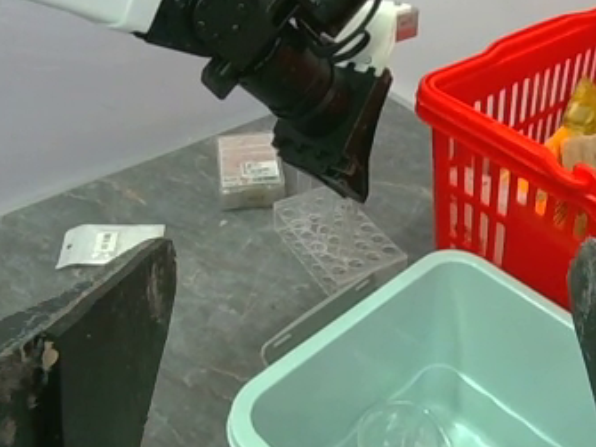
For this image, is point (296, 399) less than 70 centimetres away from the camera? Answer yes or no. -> Yes
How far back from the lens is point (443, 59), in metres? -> 0.888 metres from the camera.
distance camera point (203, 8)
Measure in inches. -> Around 15.7 inches.
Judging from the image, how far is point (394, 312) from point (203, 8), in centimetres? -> Straight line: 22.8 centimetres.
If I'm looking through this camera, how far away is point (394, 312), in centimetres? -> Roughly 46.9 centimetres.
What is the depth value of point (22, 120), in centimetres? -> It's about 80.0 centimetres away.
